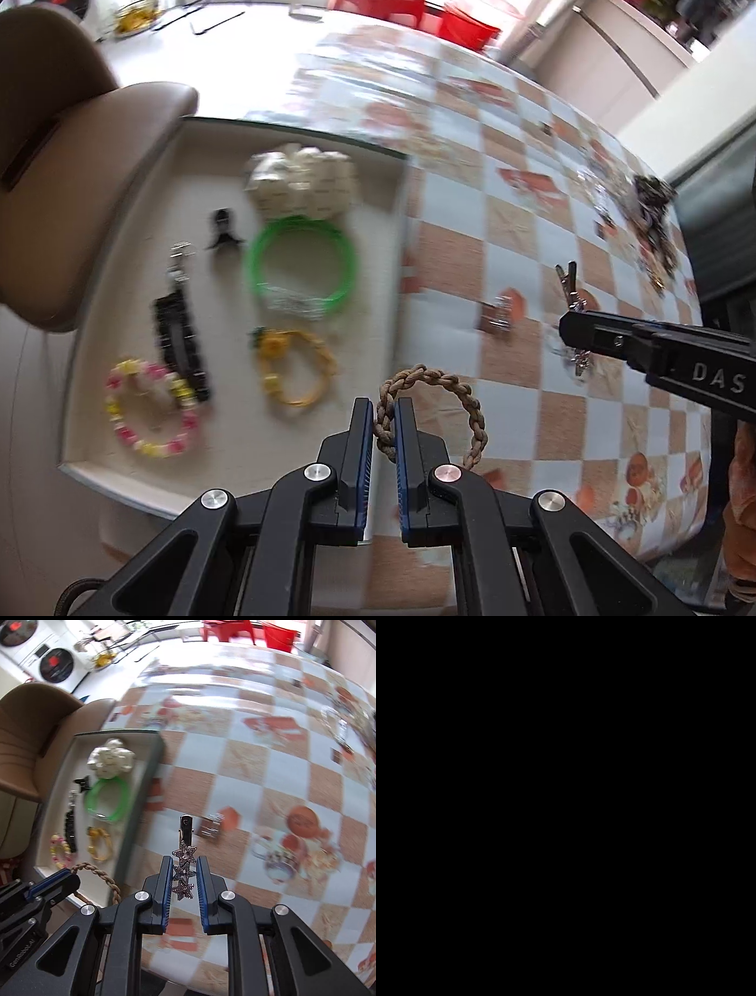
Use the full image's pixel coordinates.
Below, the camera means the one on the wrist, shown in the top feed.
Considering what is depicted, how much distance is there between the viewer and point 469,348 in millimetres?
257

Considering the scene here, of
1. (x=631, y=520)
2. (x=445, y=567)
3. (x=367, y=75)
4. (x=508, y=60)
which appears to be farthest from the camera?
(x=508, y=60)

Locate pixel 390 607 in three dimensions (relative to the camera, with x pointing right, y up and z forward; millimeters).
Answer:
(7, -215, 167)

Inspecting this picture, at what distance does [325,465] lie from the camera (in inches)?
3.12

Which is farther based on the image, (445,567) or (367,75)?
(367,75)

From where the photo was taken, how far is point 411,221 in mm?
283

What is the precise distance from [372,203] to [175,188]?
0.567ft

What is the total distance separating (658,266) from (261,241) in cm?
56.3

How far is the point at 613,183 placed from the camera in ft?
1.37

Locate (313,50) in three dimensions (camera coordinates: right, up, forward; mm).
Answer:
(-88, 345, 343)

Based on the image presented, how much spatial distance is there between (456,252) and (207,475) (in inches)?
10.29

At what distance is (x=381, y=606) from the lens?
167 millimetres

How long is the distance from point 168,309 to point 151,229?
7.7cm

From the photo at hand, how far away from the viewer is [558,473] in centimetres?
23.9

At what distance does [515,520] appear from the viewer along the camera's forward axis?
0.207ft

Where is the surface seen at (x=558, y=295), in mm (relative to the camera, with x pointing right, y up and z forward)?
(183, 14, 302)

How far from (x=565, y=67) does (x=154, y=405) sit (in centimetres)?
193.8

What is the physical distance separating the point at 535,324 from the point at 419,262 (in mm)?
123

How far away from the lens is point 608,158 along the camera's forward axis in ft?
1.45

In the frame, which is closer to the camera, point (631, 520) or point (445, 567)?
point (445, 567)

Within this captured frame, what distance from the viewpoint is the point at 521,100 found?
411mm

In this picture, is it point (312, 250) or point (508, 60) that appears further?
point (508, 60)

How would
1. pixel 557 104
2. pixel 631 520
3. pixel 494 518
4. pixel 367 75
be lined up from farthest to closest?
pixel 557 104, pixel 367 75, pixel 631 520, pixel 494 518
